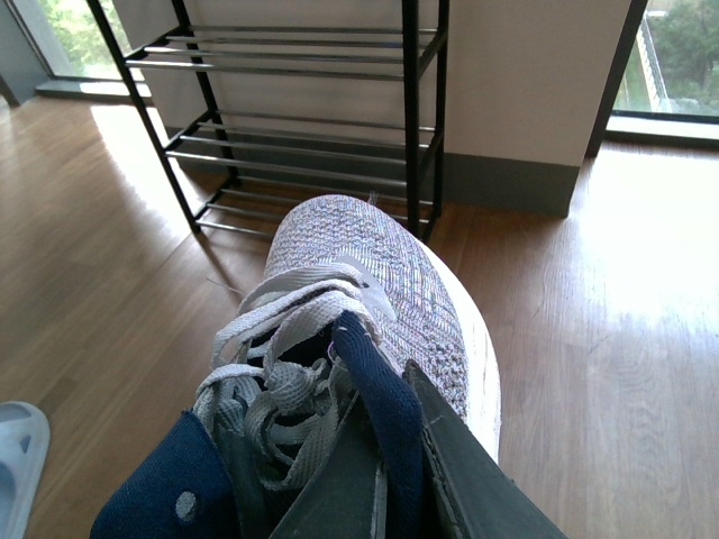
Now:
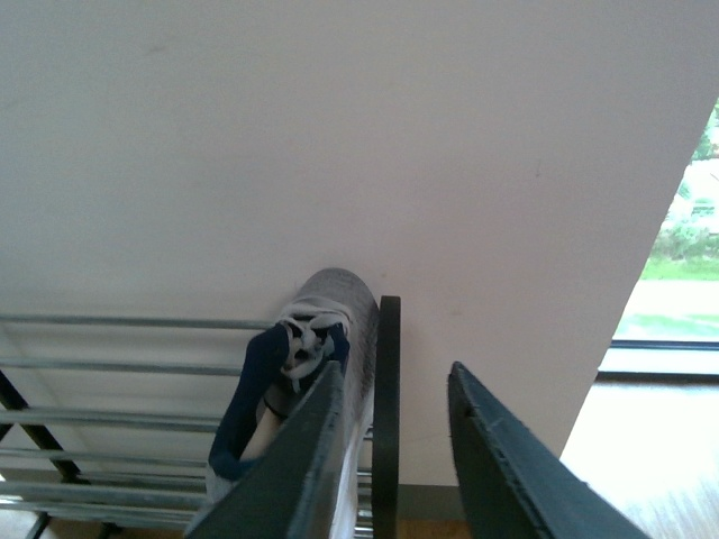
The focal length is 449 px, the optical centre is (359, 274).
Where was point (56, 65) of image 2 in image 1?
out of view
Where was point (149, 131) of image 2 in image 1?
out of view
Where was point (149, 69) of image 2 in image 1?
out of view
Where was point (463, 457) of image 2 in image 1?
on the gripper
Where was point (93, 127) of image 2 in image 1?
out of view
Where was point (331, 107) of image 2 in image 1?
out of view
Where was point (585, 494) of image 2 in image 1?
on the gripper
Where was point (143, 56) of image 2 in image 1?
out of view
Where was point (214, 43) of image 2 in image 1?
out of view
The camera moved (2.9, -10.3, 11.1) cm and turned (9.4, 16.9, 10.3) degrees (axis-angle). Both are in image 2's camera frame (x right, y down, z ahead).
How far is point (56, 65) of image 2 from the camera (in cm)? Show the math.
Same point in image 1: out of view, so can't triangulate
Depth by eye ≈ 34.3 cm
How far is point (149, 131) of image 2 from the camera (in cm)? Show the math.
Same point in image 1: out of view, so can't triangulate
Depth by eye ≈ 36.9 cm
